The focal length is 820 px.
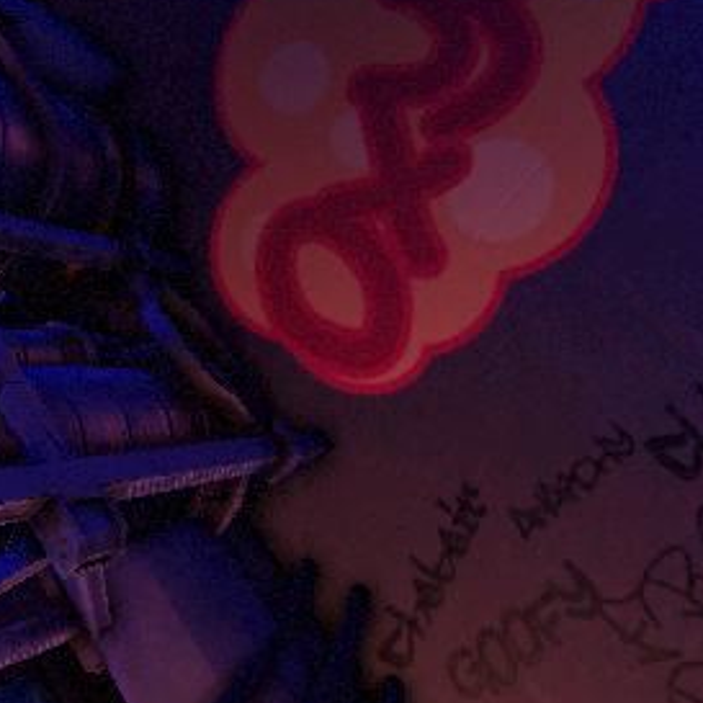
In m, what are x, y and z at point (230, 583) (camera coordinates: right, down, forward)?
(-0.92, 1.66, 6.24)

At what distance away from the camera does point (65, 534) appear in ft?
13.1

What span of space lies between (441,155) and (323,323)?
1.80m

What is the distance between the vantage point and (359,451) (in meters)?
7.26

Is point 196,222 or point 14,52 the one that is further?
point 196,222

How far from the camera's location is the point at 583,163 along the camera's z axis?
6.63 meters

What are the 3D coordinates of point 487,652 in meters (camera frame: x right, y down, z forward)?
(1.01, 2.27, 6.84)

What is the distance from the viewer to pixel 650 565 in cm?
643

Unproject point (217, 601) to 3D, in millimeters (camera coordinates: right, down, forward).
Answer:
(-979, 1729, 6043)

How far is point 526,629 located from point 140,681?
2.90 m

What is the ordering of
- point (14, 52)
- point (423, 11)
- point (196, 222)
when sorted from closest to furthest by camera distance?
point (14, 52), point (423, 11), point (196, 222)

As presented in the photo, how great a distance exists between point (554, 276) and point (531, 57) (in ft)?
6.06

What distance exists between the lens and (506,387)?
6823 millimetres

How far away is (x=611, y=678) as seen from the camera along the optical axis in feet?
21.4

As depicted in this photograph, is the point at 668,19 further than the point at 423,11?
No

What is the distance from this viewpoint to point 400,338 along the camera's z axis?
7.15 metres

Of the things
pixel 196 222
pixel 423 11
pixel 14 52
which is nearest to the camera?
pixel 14 52

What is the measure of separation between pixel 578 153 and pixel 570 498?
2.69 metres

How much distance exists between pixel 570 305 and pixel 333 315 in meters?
2.01

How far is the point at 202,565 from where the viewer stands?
6.14 meters

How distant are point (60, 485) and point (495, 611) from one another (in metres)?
3.94

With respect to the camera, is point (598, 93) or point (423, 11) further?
point (423, 11)

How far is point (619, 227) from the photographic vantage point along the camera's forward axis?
653cm
